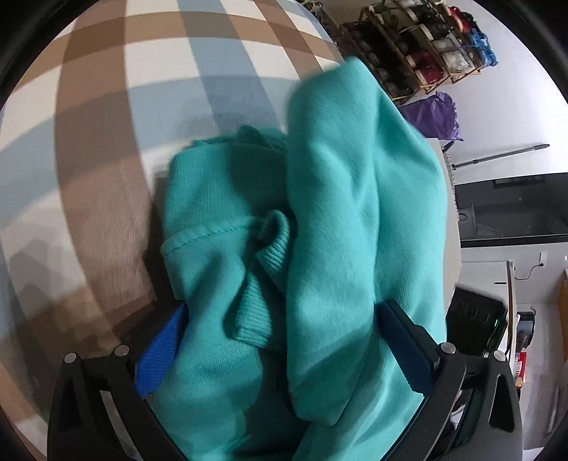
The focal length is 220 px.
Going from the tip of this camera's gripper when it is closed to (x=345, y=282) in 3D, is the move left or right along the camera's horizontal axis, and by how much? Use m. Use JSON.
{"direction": "right", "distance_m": 0.029}

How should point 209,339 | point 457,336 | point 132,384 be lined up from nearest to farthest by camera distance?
point 132,384 → point 209,339 → point 457,336

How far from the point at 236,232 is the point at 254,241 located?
0.011 metres

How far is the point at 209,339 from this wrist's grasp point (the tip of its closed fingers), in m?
0.051

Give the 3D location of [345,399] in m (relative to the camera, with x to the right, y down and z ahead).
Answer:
(0.034, 0.082, 0.090)

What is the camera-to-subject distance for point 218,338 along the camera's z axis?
96mm

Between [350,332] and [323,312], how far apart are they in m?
0.019

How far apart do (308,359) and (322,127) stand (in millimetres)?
114

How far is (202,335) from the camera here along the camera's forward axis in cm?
9.4

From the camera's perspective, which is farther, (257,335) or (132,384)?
(257,335)

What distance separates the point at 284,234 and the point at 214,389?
87mm

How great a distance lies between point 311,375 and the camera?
0.316 feet

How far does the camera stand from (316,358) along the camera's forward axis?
9.5 cm

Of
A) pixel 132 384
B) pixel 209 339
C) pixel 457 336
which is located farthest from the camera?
pixel 457 336

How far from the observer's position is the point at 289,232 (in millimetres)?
104

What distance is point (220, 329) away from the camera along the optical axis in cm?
9.7

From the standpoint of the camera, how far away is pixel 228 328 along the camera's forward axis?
98mm

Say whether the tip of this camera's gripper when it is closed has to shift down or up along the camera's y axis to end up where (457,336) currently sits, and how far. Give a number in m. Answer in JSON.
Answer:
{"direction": "down", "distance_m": 0.070}

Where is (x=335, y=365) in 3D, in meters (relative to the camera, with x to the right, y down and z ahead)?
(0.027, 0.062, 0.096)

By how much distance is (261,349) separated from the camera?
101 millimetres

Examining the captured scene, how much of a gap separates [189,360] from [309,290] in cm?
6.8

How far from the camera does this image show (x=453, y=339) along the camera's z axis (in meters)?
0.171

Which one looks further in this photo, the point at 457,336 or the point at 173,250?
the point at 457,336

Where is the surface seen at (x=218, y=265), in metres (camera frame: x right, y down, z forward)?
(-0.032, 0.011, 0.106)

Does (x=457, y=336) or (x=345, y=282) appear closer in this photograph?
(x=345, y=282)

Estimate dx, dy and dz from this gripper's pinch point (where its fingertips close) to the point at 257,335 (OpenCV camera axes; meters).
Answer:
(-0.011, 0.009, -0.033)
